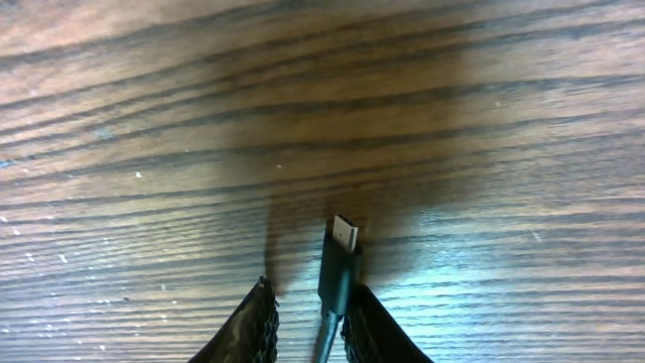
[request] What's the camera's distance to the spot at pixel column 161, row 36? (Unit: cm)
[reply] 7.6
[request] Let me check the distance from the spot at pixel column 136, row 108 to the spot at pixel column 439, row 173. (Unit: cm)
[reply] 7.9
[request] From the camera's viewpoint, is the spot at pixel column 142, row 343 closer in than the spot at pixel column 217, row 214? (yes/no)
[reply] No
